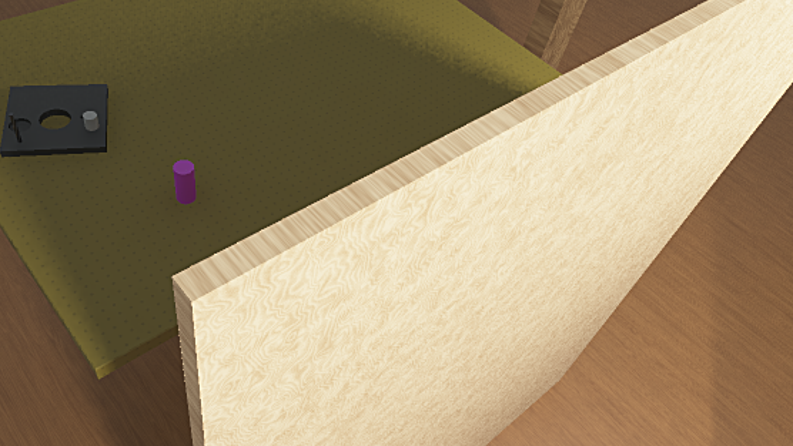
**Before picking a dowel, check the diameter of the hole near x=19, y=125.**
Around 37 mm.

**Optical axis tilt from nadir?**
Around 42 deg.

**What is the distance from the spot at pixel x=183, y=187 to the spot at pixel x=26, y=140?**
Around 304 mm.

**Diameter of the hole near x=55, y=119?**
Around 54 mm.

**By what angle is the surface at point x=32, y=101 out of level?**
Around 0 deg.

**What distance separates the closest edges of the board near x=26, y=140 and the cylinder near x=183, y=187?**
Around 160 mm.

